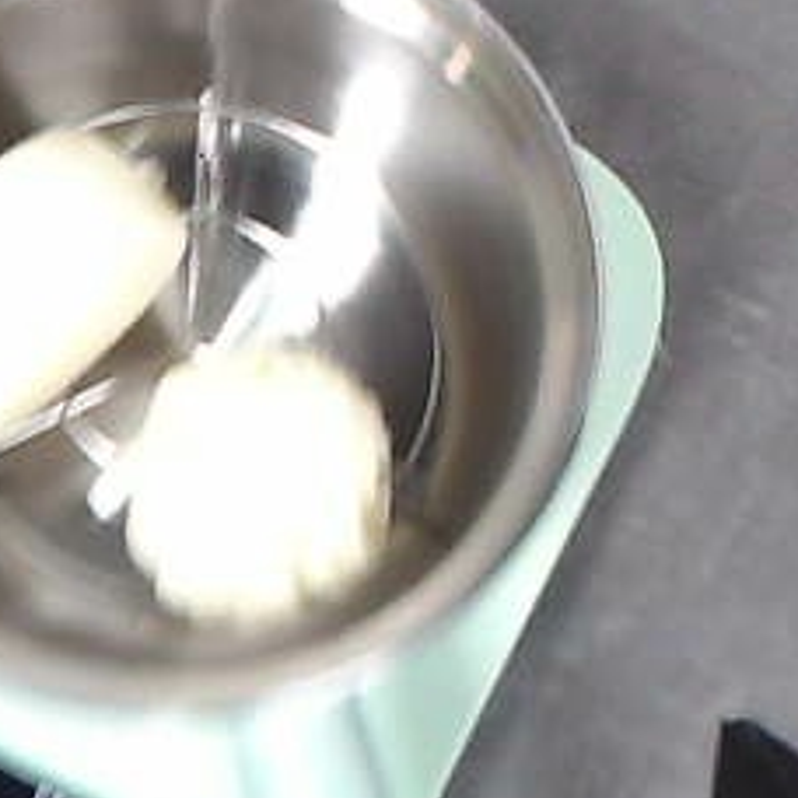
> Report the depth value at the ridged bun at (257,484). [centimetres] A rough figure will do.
I'd say 30 centimetres.
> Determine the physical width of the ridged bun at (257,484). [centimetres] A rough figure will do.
5 centimetres or so.
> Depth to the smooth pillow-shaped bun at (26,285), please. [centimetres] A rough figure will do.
About 29 centimetres from the camera.
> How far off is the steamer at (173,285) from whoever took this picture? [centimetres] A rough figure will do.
31 centimetres from the camera.
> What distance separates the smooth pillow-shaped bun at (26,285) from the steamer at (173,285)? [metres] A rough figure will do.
I'd say 0.03 metres.
